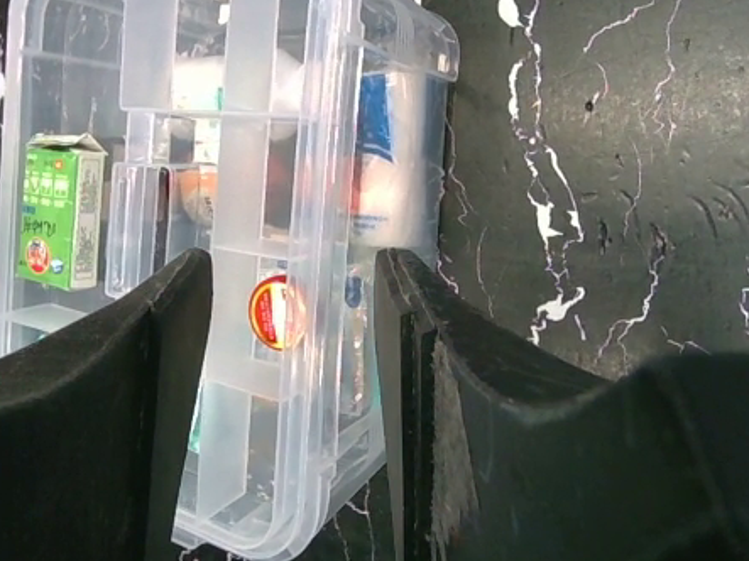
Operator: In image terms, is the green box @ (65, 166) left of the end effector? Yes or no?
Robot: Yes.
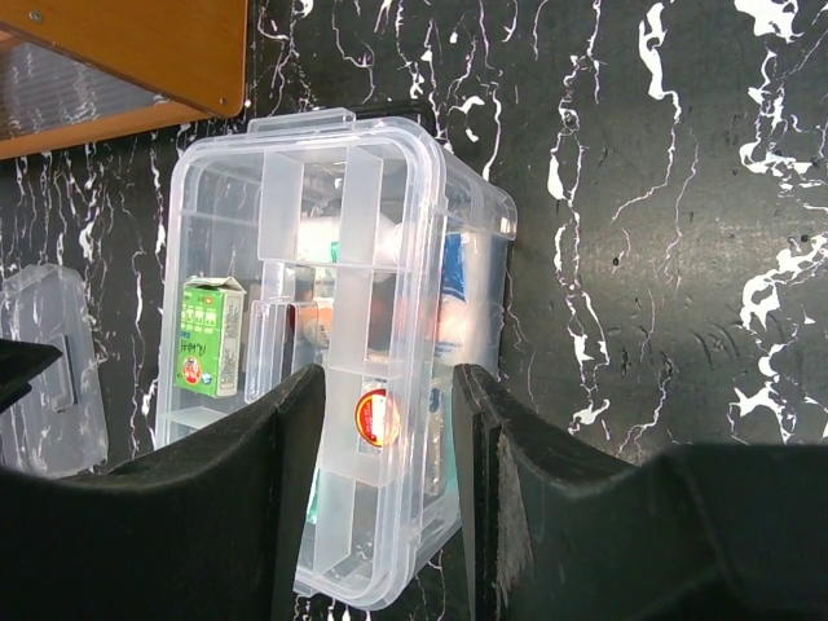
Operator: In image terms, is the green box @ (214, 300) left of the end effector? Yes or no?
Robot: Yes.
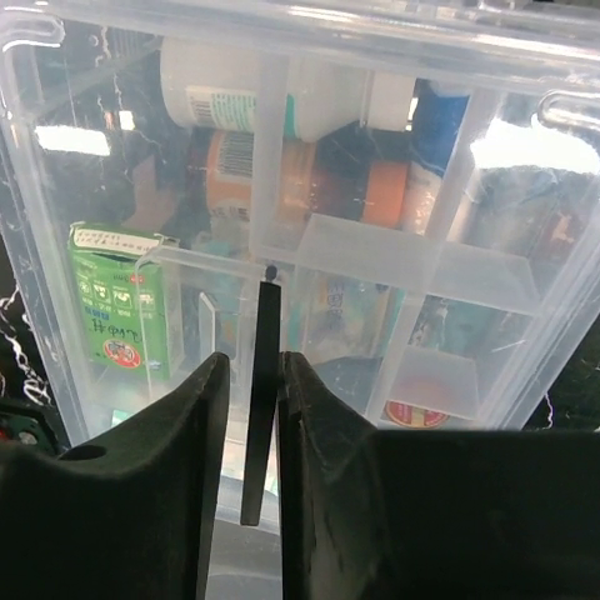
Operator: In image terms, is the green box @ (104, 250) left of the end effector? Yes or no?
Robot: Yes.
